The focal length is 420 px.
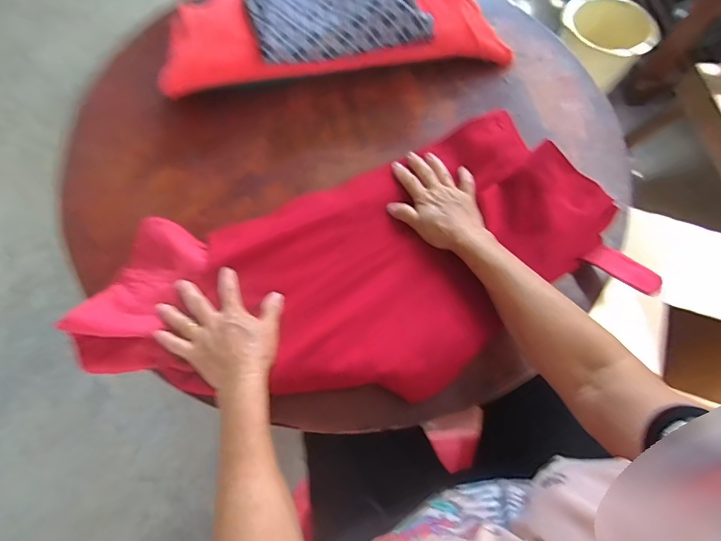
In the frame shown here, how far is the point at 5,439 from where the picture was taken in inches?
39.29

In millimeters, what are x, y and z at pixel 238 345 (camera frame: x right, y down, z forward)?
(-131, 80, 447)

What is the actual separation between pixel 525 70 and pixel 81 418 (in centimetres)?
124.6

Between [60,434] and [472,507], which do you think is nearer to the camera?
[472,507]

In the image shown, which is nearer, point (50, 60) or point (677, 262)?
point (677, 262)

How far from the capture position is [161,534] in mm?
938

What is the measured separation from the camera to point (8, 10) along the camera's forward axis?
1.305 meters

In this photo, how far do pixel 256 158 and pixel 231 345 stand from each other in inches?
11.75

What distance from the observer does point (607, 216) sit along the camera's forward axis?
0.532 m

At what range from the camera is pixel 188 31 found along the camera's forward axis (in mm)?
639

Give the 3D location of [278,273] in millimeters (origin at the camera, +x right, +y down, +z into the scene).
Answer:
(-105, 4, 534)

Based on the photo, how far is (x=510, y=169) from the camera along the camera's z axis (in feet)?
1.862

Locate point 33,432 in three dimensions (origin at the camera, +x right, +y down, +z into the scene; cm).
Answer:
(-79.1, 39.3, 100.9)

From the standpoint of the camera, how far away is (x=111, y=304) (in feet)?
1.631

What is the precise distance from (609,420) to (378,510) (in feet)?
0.825

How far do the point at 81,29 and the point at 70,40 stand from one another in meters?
0.062

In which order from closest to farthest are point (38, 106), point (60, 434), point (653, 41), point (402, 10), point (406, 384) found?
point (406, 384), point (402, 10), point (60, 434), point (653, 41), point (38, 106)

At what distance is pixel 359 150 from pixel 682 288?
0.823m

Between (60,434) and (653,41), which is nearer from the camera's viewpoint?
(60,434)

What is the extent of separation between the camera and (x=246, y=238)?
0.550 m

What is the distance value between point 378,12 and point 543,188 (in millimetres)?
353

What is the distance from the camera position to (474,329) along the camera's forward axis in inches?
19.26

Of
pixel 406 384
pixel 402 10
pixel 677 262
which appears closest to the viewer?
pixel 406 384
